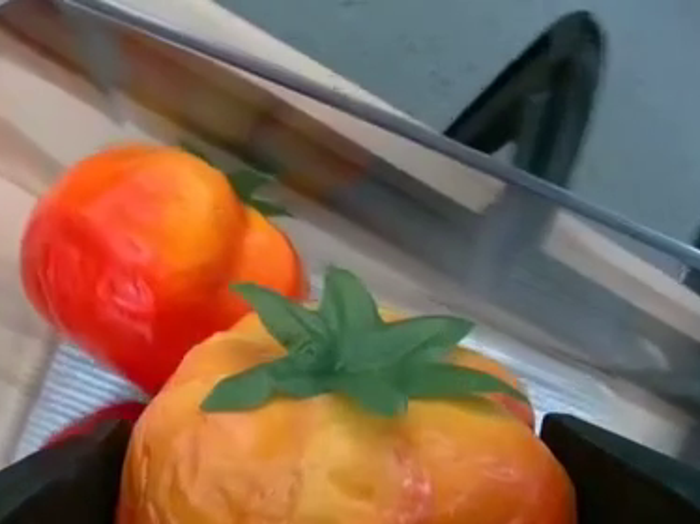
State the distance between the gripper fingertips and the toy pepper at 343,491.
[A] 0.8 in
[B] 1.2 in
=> B
